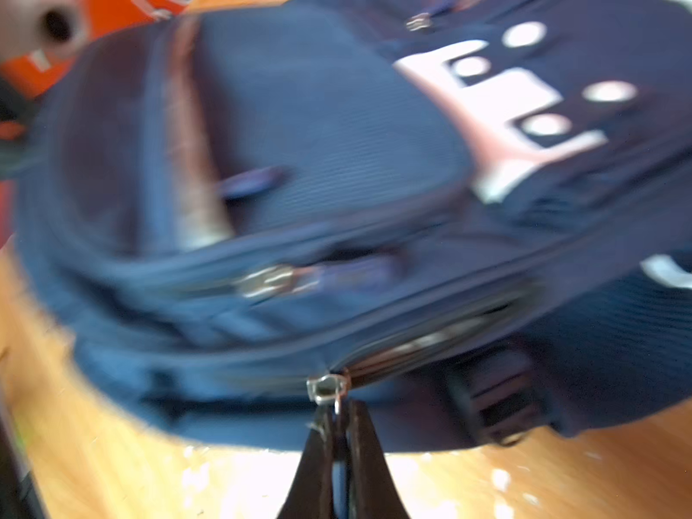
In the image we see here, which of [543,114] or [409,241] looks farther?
[543,114]

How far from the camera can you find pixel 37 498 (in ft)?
0.88

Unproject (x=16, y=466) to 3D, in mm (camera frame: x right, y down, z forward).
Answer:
(-325, 191, 287)

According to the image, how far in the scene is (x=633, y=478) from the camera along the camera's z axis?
155 mm

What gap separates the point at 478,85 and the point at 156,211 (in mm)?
134

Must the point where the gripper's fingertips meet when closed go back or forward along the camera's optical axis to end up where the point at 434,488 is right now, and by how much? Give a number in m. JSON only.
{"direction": "forward", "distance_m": 0.083}

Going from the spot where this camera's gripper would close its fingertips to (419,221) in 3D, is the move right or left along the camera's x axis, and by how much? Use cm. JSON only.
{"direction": "right", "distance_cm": 2.5}

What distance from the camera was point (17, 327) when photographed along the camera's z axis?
1.170ft

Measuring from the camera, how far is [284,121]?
0.356ft

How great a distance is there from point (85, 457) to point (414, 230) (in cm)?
35.8

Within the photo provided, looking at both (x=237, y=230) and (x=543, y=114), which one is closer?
(x=237, y=230)

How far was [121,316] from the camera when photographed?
0.266 ft

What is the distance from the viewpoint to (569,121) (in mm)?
110

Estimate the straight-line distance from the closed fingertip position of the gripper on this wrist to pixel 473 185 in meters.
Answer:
0.08

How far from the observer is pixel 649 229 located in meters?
0.10

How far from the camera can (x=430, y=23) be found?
0.16 metres

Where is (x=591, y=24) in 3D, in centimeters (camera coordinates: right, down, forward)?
(12.0, -10.8, 14.1)

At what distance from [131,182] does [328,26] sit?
0.421 ft

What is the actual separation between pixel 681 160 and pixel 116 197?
192 mm

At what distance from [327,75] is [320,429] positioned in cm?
12.6

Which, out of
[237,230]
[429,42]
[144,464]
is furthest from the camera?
[144,464]

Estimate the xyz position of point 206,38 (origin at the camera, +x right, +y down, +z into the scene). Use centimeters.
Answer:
(-7.6, -11.3, 15.4)

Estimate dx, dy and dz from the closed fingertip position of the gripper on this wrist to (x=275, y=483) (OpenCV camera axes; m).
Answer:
(-0.047, 0.099, 0.112)

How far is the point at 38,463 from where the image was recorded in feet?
0.92

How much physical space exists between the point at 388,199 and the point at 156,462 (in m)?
0.29

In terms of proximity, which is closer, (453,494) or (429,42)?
(429,42)

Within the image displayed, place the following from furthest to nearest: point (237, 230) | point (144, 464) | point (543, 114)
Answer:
1. point (144, 464)
2. point (543, 114)
3. point (237, 230)
